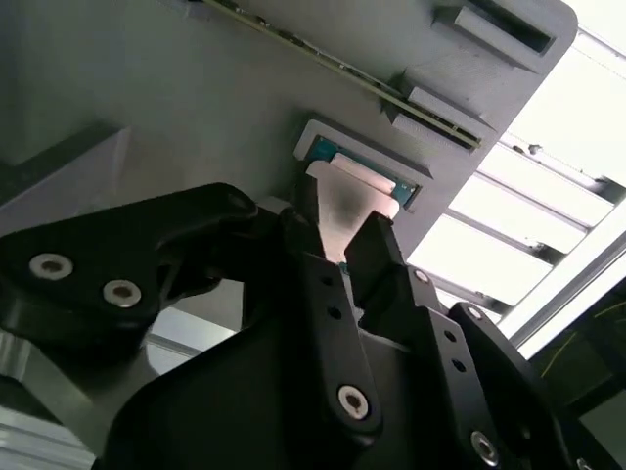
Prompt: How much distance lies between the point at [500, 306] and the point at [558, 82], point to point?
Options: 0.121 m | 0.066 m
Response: 0.121 m

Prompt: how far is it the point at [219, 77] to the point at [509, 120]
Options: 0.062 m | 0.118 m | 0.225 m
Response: 0.118 m

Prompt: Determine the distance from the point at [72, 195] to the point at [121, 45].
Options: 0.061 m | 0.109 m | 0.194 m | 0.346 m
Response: 0.061 m

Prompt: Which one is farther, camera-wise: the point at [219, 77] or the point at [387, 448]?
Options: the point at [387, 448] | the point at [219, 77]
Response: the point at [219, 77]

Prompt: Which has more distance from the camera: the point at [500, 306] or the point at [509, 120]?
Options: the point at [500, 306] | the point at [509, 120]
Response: the point at [500, 306]

